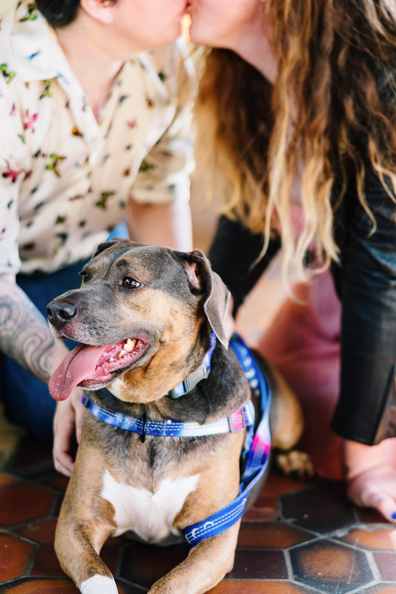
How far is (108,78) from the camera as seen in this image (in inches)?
109

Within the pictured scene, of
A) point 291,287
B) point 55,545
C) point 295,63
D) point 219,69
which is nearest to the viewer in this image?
point 55,545

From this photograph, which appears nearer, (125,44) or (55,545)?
(55,545)

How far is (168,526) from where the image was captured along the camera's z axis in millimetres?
2052

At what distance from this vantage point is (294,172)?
8.86 ft

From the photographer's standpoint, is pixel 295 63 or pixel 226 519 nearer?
pixel 226 519

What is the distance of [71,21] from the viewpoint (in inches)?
99.8

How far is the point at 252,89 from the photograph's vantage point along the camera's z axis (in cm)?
306

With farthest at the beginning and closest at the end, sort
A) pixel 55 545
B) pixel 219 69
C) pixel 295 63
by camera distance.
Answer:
pixel 219 69
pixel 295 63
pixel 55 545

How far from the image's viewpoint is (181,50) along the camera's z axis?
315 centimetres

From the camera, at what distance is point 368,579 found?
2.10m

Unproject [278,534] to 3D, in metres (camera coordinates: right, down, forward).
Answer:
(0.32, 0.93, 2.39)

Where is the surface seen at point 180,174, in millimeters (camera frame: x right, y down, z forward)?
(-100, -690, 3424)

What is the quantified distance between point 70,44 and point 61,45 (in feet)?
0.15

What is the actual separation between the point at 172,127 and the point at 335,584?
2.30m

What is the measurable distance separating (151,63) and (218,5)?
0.56 metres

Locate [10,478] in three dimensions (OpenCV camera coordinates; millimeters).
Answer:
(-841, 815, 2762)

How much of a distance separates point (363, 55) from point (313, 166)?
0.48 meters

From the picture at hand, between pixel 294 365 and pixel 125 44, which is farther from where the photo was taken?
pixel 294 365

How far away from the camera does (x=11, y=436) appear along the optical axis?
10.5ft

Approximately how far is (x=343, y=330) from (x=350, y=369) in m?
0.18

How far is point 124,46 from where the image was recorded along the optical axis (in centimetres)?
260

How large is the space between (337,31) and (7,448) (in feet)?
8.07
